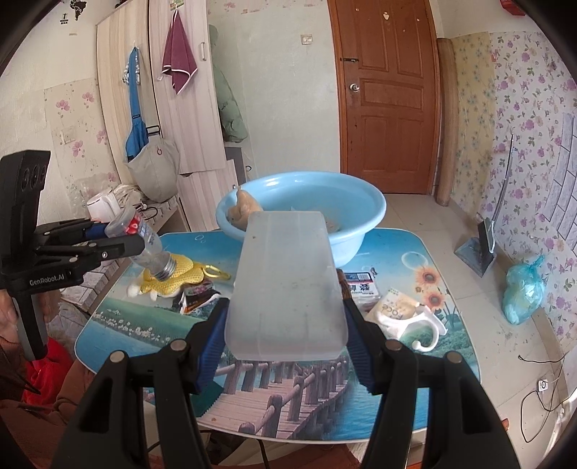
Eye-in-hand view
What is the depth value of pixel [319, 120]?
1: 34 centimetres
2: 17 centimetres
3: 144 centimetres
4: 71 centimetres
3
Tell me the distance between the camera and pixel [466, 155].
1: 116 centimetres
2: 245 centimetres
1
How far is pixel [375, 244] from me, looking through this camera?
1: 77 centimetres
2: 8 centimetres
3: 36 centimetres
4: 17 centimetres
3
